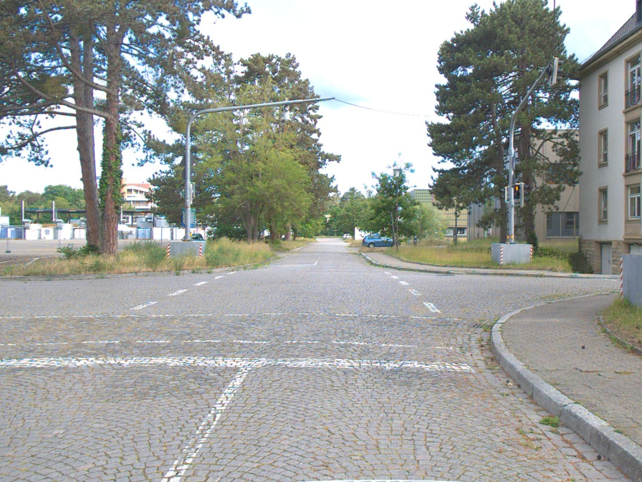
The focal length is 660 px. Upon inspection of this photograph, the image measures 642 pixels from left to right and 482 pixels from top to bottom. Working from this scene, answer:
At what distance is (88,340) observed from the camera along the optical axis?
963 cm

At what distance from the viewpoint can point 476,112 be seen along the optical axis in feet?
155

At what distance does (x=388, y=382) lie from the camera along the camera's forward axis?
7.01 meters

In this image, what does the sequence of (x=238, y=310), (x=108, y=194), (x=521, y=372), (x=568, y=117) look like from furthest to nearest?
1. (x=568, y=117)
2. (x=108, y=194)
3. (x=238, y=310)
4. (x=521, y=372)

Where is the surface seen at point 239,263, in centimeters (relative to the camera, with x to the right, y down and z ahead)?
(-364, 97, 2977)

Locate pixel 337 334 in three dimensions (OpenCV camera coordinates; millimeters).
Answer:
(247, 1360, 9991)

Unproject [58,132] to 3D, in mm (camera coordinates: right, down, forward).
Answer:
(-11625, -4591, 29765)

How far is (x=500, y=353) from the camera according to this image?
871 cm

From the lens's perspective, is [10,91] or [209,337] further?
[10,91]

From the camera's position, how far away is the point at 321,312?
12.5 m

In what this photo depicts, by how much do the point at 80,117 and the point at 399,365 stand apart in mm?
24185

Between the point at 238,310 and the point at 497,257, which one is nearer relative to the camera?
the point at 238,310

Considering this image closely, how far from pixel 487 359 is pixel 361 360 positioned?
5.63 feet

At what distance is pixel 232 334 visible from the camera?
9.95 metres

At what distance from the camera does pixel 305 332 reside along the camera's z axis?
33.8 feet

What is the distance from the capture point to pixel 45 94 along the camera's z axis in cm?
2545

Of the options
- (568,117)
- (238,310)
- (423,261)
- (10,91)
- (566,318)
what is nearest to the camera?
(566,318)

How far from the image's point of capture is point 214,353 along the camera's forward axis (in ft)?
28.0

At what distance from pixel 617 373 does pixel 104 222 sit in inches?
994

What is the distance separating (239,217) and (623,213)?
36329 mm

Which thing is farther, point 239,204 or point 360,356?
point 239,204

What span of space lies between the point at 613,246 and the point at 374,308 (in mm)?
30839

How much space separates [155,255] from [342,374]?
2085 centimetres
